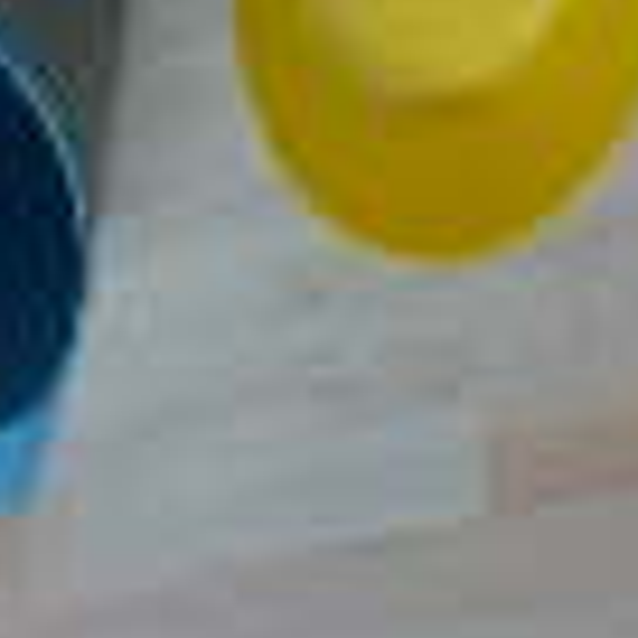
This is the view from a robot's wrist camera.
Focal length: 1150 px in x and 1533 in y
Of the two, pixel (501, 492) and pixel (436, 42), which is closest to the camera?
pixel (436, 42)
